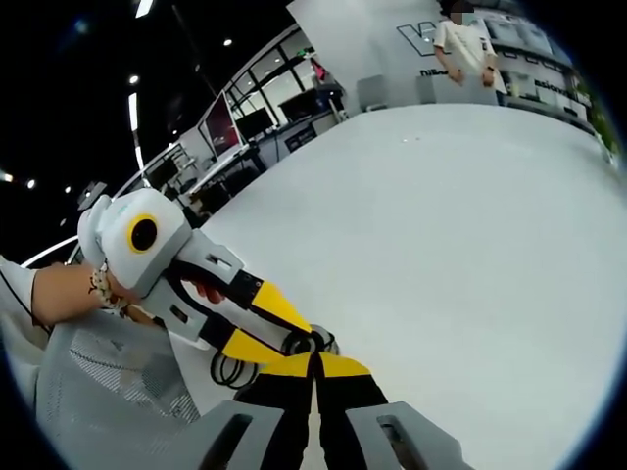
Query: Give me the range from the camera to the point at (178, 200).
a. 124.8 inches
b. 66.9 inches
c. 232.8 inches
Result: a.
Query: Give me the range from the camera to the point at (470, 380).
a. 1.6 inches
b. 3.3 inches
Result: b.
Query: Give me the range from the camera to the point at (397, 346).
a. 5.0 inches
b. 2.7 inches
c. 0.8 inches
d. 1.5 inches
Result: a.
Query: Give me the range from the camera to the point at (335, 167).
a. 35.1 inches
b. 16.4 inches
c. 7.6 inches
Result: b.
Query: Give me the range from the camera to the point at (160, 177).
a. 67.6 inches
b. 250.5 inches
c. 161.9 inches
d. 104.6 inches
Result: d.
